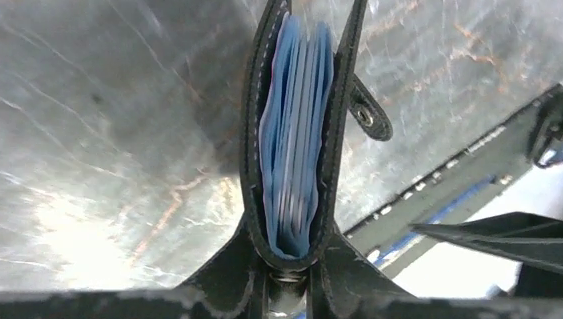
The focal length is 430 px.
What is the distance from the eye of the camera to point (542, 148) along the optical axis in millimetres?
393

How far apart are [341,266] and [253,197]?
23 mm

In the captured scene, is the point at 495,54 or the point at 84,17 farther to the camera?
the point at 495,54

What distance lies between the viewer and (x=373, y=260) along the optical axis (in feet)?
1.104

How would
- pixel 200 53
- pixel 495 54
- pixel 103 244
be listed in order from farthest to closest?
pixel 495 54, pixel 103 244, pixel 200 53

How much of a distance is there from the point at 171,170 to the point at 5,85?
0.064 m

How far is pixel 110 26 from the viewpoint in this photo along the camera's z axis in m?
0.122

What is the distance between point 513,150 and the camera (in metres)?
0.378

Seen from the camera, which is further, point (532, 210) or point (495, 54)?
point (532, 210)

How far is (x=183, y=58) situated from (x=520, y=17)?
0.700 ft

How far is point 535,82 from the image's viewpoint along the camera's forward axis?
1.063 feet

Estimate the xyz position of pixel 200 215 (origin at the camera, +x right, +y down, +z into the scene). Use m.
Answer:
(-0.035, 0.024, 0.191)

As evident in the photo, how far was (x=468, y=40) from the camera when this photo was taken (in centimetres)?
23.3

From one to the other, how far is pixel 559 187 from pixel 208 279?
635 mm

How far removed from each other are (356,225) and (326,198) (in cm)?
20.1

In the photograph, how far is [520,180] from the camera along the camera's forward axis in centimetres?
44.4

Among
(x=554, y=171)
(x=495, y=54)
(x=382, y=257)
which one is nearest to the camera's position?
(x=495, y=54)

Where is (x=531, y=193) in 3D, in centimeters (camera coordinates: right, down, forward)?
(29.8, 4.1, 50.4)

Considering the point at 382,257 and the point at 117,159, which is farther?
the point at 382,257

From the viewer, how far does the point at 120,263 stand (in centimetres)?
18.0

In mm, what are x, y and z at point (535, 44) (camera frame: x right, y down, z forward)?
(173, -78, 285)

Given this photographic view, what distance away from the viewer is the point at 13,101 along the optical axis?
119mm

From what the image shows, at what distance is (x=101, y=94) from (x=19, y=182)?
0.121 feet
